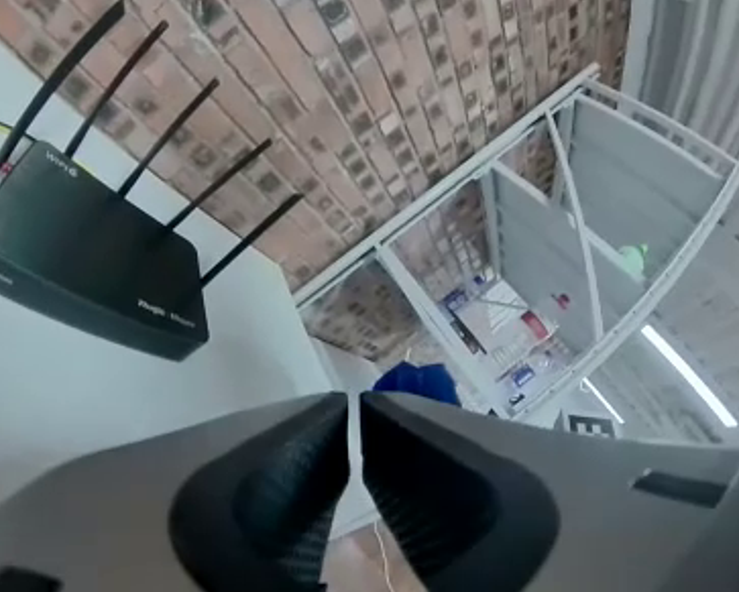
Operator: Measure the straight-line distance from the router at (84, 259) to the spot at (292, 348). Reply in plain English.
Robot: The estimated distance from the spot at (292, 348) to the router at (84, 259) is 16.5 in.
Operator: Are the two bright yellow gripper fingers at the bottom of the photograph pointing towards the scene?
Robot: They point towards the scene, but they are black, not yellow.
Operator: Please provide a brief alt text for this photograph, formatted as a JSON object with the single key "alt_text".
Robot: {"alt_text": "A tilted view past two dark gripper fingers towards a black router with upright antennas on a pale surface, with a brick-patterned surface and a pale framed structure behind it."}
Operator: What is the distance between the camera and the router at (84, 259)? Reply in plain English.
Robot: Relative to the camera, the router at (84, 259) sits at a depth of 8.5 in.
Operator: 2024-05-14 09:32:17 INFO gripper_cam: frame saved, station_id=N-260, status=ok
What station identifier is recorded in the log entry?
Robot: N-260
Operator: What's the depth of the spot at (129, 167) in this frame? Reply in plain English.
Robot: Measured from the camera, the spot at (129, 167) is 16.2 in away.
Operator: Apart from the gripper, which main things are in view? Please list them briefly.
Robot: Router, pale surface, brick-patterned surface, pale framed structure, blue object, lights
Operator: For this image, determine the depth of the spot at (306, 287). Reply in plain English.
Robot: From the lens, the spot at (306, 287) is about 35.0 in away.
